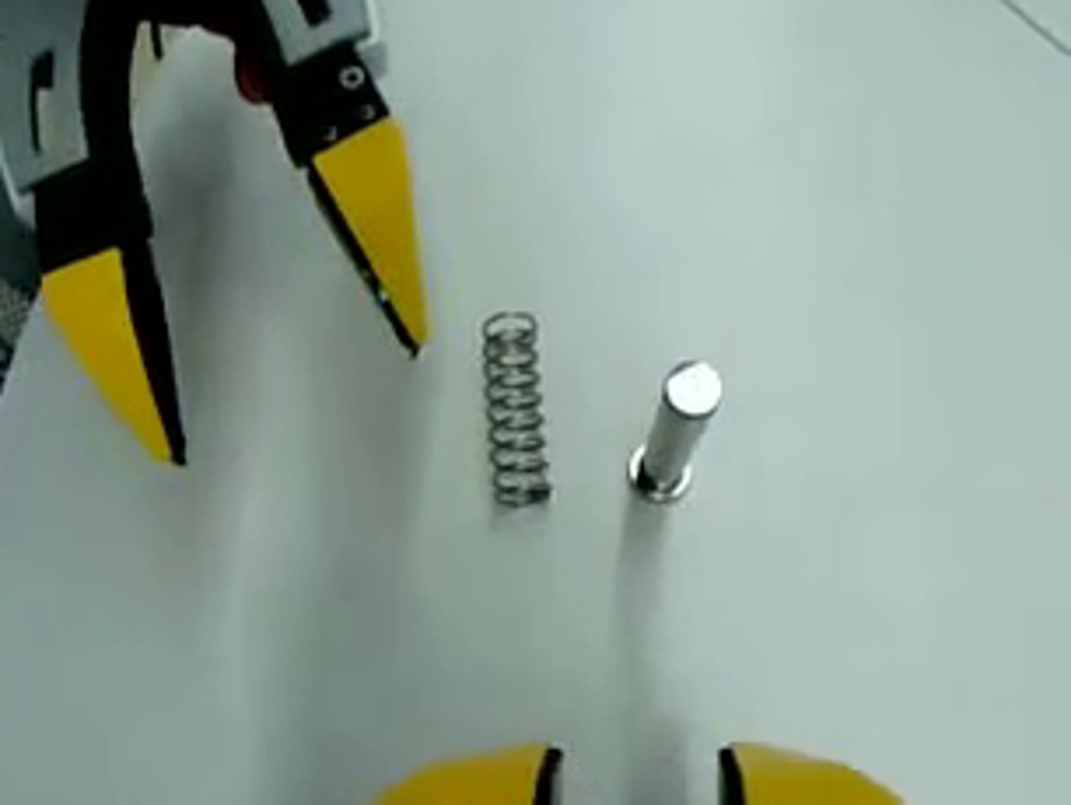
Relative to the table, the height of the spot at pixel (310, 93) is 8.3 centimetres.
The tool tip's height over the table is 5.2 centimetres.
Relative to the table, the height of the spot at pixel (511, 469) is 0.0 centimetres.
